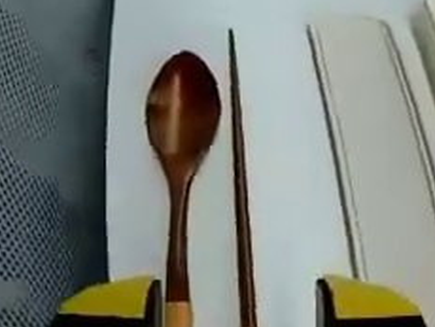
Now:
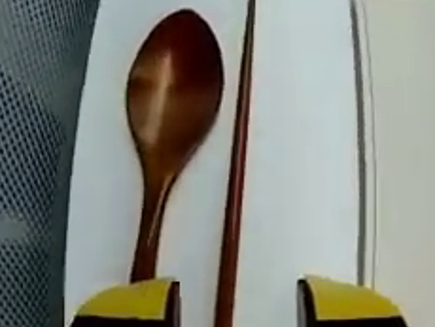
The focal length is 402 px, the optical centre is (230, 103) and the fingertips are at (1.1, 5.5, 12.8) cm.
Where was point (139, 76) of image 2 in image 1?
[154, 103]
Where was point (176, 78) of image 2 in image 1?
[184, 103]
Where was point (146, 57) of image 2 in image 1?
[158, 89]
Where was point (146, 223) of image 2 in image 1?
[175, 216]
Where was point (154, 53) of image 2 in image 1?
[164, 85]
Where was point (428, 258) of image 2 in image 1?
[404, 235]
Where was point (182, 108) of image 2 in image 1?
[191, 126]
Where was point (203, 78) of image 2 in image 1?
[204, 102]
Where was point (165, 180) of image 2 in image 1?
[185, 181]
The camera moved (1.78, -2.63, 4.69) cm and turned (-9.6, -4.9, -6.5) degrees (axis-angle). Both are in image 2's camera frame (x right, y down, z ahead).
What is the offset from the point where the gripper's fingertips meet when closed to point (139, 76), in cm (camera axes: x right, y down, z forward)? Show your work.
Same point in image 1: (154, 103)
Lens distortion: small
With the camera's turn undone = (154, 103) rotated by (9.6, 4.9, 6.5) degrees = (193, 29)
Shift in x = 193 - 139 = 54 px
Pixels from centre = 193 - 230 = -37 px
Depth = (focal length * move right - pixels from centre * move ahead) / shift = (402 * 1.78 - (-37) * 4.69) / 54 = (715.56 - (-173.53)) / 54 = 889.09 / 54 = 16.5 cm
Right of the camera = (x - centre x) * depth / focal length = (139 - 230) * 16.5 / 402 = -3.7 cm
Down from the camera = (y - centre y) * depth / focal length = (76 - 103) * 16.5 / 402 = -1.1 cm
From the fingertips = (right, down, depth) - fingertips = (-3.7, -1.1, 16.5) - (1.1, 5.5, 12.8) = (-4.8, -6.6, 3.7) cm
Between the fingers? no
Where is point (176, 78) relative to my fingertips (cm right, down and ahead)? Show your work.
Same point in image 1: (184, 103)
Lens distortion: small
With the camera's turn undone = (184, 103) rotated by (9.6, 4.9, 6.5) degrees = (222, 32)
Shift in x = 222 - 176 = 46 px
Pixels from centre = 222 - 230 = -8 px
Depth = (focal length * move right - pixels from centre * move ahead) / shift = (402 * 1.78 - (-8) * 4.69) / 46 = (715.56 - (-37.52)) / 46 = 753.08 / 46 = 16.4 cm
Right of the camera = (x - centre x) * depth / focal length = (176 - 230) * 16.4 / 402 = -2.2 cm
Down from the camera = (y - centre y) * depth / focal length = (78 - 103) * 16.4 / 402 = -1.0 cm
From the fingertips = (right, down, depth) - fingertips = (-2.2, -1.0, 16.4) - (1.1, 5.5, 12.8) = (-3.3, -6.5, 3.6) cm
Between the fingers? no
